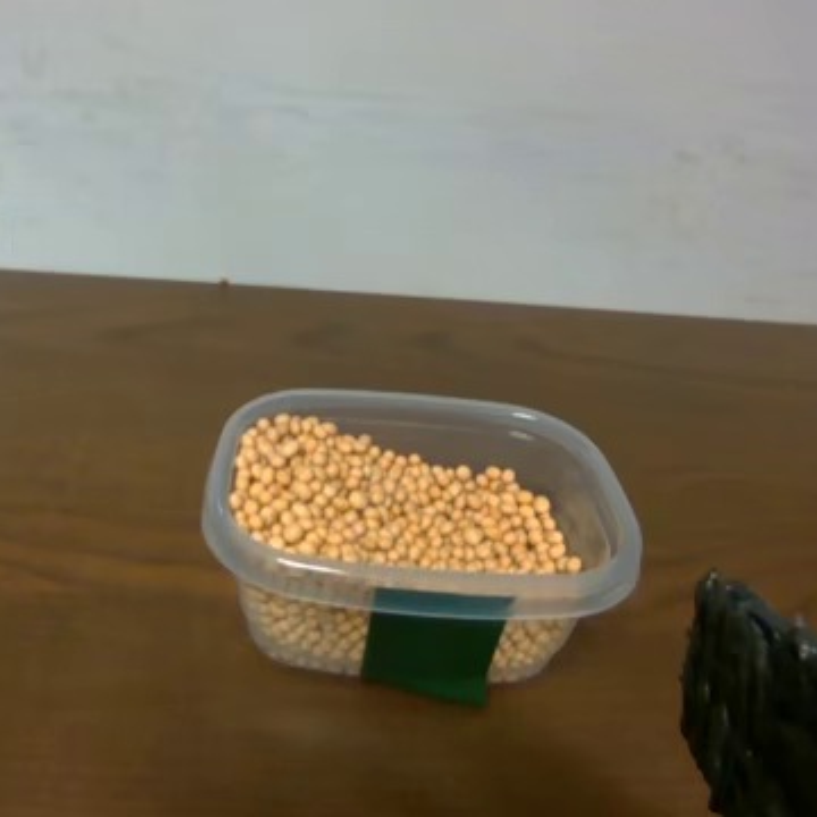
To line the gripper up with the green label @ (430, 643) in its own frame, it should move 4.5cm to the right and 11.5cm down.
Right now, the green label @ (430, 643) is 18.1cm from the gripper tips.
